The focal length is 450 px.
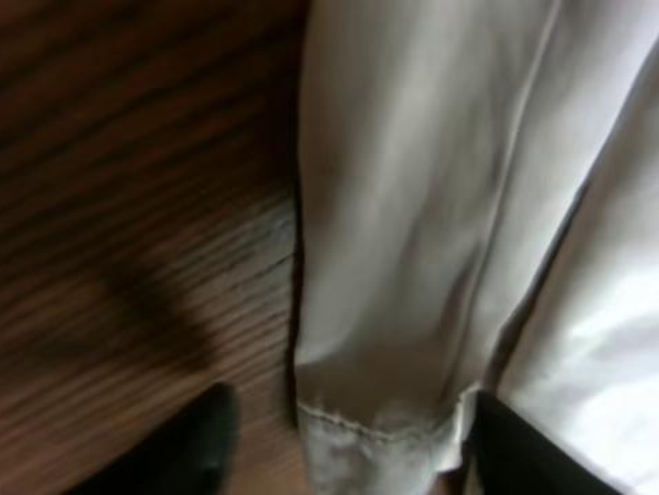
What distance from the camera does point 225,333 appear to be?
9.9cm

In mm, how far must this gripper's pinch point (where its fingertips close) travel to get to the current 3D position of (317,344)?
15

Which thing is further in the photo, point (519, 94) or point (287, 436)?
point (287, 436)

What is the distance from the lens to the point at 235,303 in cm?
9.5

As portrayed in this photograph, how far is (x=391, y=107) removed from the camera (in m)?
0.072

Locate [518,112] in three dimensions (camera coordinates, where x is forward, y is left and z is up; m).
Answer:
(0.076, -0.033, 0.024)

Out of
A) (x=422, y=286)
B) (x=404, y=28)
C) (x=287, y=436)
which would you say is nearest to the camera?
(x=404, y=28)

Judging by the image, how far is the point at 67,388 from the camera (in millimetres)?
99

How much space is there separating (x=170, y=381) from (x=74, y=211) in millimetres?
45

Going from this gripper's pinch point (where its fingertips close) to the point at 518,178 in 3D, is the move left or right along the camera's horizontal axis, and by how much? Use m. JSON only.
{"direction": "right", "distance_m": 0.031}

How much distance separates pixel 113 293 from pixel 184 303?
1.3 centimetres

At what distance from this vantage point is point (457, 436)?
114mm

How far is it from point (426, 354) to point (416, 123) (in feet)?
0.178

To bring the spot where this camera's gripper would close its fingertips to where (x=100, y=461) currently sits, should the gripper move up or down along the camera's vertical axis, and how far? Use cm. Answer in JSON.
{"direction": "down", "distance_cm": 1.9}

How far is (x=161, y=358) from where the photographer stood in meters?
0.099

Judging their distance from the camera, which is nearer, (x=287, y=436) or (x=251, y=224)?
(x=251, y=224)

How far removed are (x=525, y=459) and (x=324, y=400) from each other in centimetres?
5.3

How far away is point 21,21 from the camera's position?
6.3 cm

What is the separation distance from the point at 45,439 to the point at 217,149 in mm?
82

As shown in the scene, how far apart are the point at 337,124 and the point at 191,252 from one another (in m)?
0.037

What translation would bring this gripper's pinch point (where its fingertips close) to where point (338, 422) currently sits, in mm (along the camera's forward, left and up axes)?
(14, 2, -9)

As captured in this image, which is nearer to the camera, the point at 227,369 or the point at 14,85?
the point at 14,85

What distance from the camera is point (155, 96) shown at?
0.071 meters

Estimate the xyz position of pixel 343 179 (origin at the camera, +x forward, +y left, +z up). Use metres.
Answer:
(0.078, -0.003, 0.012)

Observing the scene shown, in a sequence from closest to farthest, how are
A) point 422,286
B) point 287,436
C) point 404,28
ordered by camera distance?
1. point 404,28
2. point 422,286
3. point 287,436

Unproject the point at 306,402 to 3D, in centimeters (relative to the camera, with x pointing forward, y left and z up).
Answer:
(10.7, 0.5, -3.7)

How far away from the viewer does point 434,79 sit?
7.1 cm
